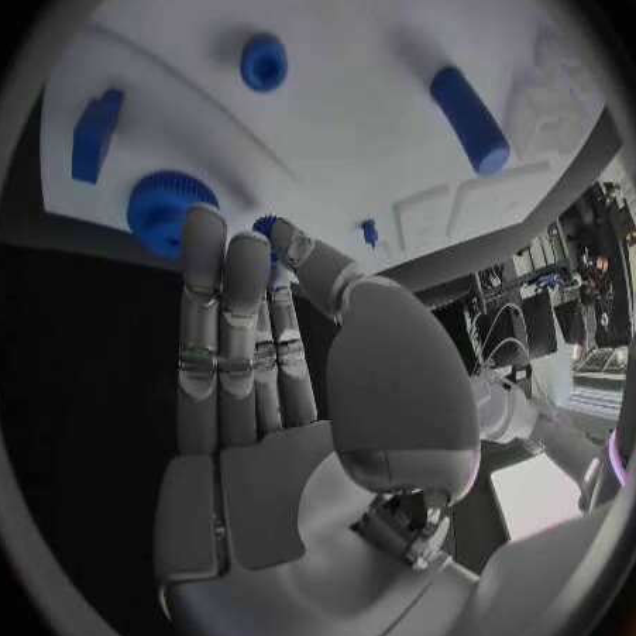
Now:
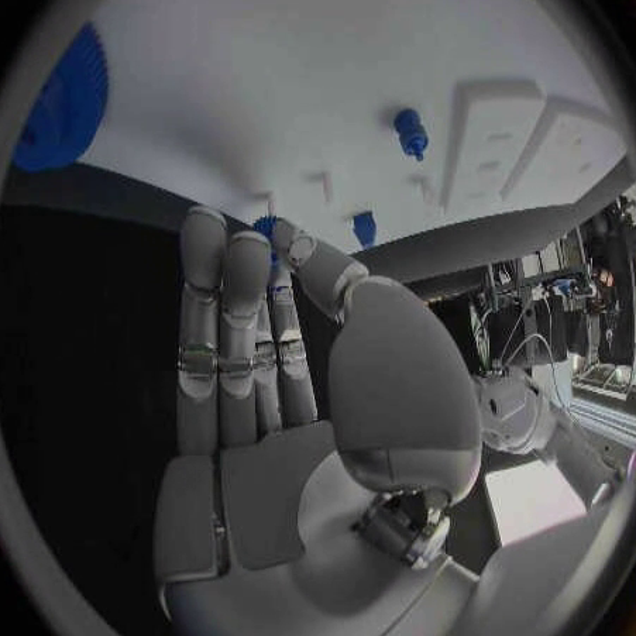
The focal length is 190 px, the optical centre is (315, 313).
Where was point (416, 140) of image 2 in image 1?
[373, 238]
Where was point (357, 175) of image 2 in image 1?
[344, 248]
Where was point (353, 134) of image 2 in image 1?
[340, 233]
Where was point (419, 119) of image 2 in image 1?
[375, 222]
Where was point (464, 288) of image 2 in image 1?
[455, 296]
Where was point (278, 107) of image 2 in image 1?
[301, 229]
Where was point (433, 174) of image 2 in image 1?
[392, 239]
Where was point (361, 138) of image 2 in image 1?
[345, 234]
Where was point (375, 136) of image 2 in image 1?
[352, 232]
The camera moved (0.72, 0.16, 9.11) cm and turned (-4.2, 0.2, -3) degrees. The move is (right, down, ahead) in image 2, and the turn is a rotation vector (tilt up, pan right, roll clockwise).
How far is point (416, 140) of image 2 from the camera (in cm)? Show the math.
Match in image 1: (373, 238)
Lens distortion: too large to triangulate
Estimated depth ≈ 6.8 cm
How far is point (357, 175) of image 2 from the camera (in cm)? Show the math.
Match in image 1: (344, 248)
Lens distortion: too large to triangulate
Estimated depth ≈ 11.3 cm
